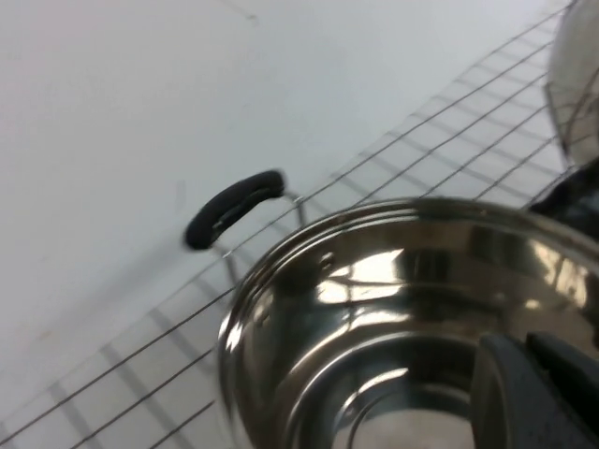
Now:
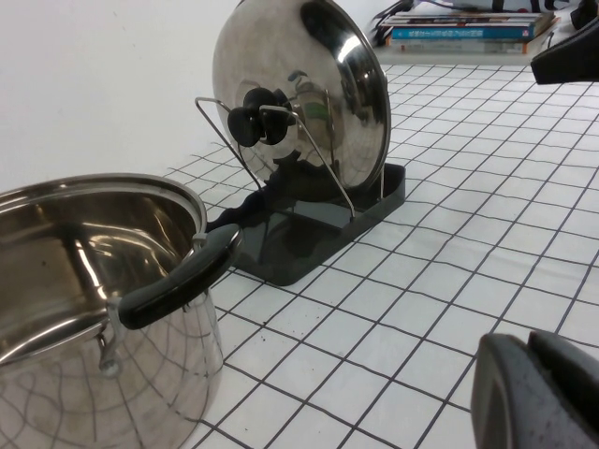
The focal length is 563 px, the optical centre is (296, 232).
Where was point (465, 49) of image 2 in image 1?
out of view
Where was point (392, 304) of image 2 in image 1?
out of view
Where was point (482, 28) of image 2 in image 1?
out of view
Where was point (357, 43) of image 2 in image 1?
out of view
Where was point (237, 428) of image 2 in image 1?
out of view
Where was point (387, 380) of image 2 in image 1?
out of view
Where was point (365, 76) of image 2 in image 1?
out of view
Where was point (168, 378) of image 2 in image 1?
out of view
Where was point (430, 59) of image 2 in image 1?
out of view
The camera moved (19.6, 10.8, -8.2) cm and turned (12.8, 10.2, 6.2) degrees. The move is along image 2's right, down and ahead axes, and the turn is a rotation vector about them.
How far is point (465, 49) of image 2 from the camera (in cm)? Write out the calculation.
Same point in image 1: out of view, so can't triangulate
Depth by eye ≈ 115.2 cm
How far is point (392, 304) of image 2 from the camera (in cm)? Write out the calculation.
Same point in image 1: out of view, so can't triangulate
Depth by eye ≈ 49.2 cm
